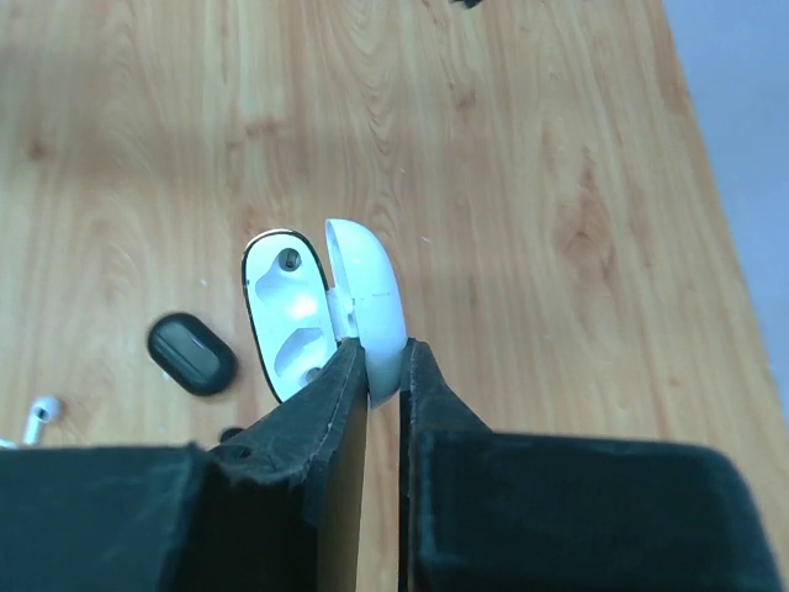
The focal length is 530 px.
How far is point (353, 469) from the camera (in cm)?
11.1
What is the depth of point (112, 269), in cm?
38.0
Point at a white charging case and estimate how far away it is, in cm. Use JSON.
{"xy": [305, 313], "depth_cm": 14.5}
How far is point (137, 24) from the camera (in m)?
0.45
